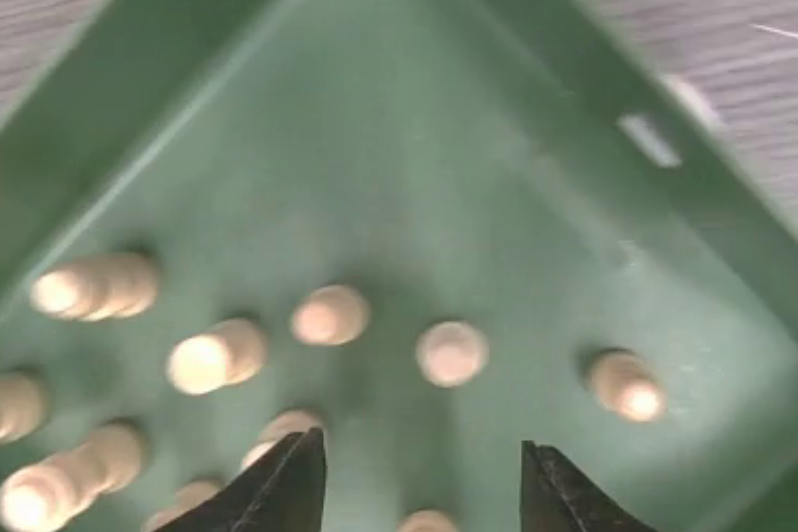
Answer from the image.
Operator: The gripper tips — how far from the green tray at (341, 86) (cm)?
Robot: Roughly 10.7 cm
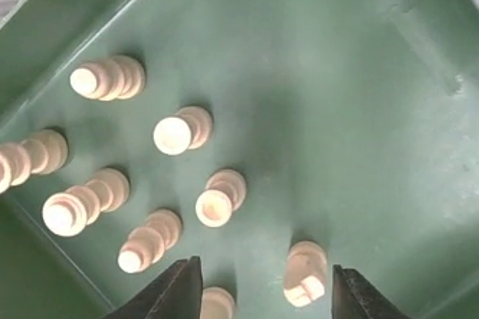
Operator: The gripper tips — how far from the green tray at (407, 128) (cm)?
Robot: Roughly 10.0 cm
